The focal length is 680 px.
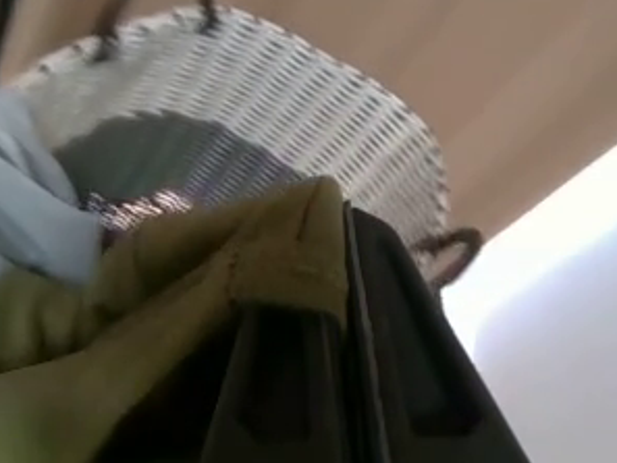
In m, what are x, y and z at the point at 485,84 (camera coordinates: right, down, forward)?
(0.219, -0.181, 0.851)

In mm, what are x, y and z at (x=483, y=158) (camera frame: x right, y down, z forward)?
(245, -100, 960)

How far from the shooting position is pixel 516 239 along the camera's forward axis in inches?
42.79

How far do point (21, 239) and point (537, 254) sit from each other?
837 millimetres

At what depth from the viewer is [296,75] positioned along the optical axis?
28.27 inches

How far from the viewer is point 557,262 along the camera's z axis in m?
1.018

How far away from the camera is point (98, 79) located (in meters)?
0.560

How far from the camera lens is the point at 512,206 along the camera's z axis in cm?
104.6

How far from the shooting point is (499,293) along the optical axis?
1095 mm

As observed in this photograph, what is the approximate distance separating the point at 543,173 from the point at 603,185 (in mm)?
85

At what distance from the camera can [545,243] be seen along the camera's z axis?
1044mm

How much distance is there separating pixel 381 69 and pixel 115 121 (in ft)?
1.077

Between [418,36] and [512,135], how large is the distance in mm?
222

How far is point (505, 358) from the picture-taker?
1.056 metres

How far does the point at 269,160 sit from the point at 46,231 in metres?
0.421

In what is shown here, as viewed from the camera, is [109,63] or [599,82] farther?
[599,82]

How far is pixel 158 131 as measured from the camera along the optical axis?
741 mm

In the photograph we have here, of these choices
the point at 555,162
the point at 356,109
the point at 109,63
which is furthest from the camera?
the point at 555,162

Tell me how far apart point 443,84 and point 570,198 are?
305 mm

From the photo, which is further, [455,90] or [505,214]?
[505,214]

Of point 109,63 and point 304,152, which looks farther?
point 304,152

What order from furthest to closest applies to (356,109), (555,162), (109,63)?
1. (555,162)
2. (356,109)
3. (109,63)

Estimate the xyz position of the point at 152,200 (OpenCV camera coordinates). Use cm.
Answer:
(-18.6, -3.7, 81.5)
